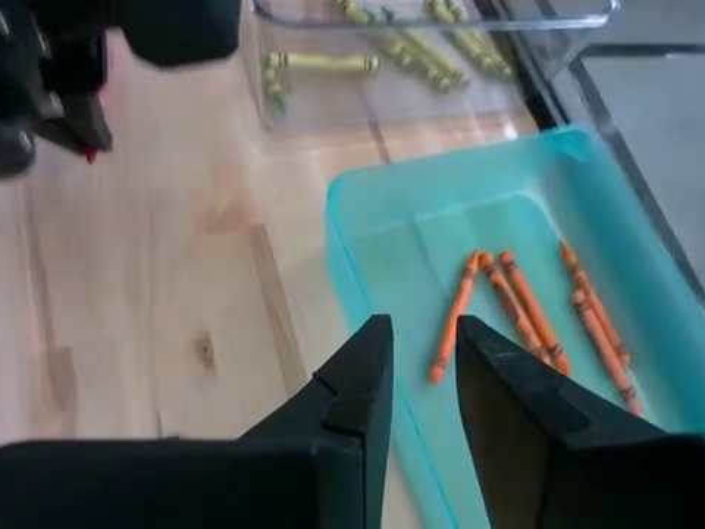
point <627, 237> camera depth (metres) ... 0.293
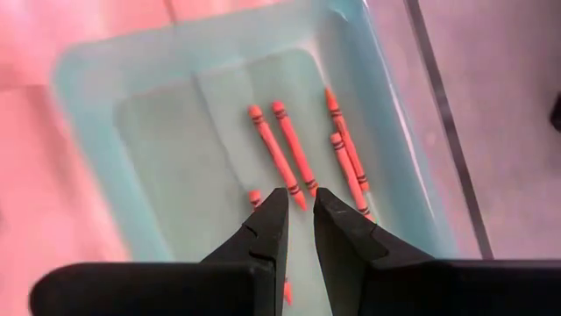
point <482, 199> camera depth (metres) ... 1.481
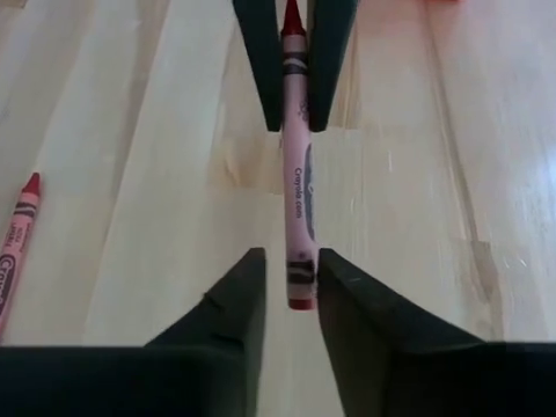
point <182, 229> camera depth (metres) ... 0.184
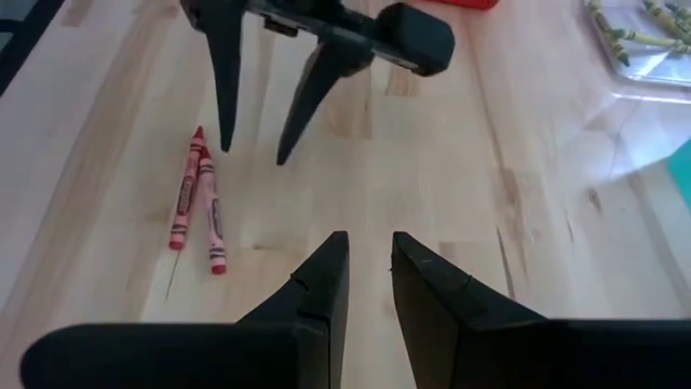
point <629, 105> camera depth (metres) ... 0.319
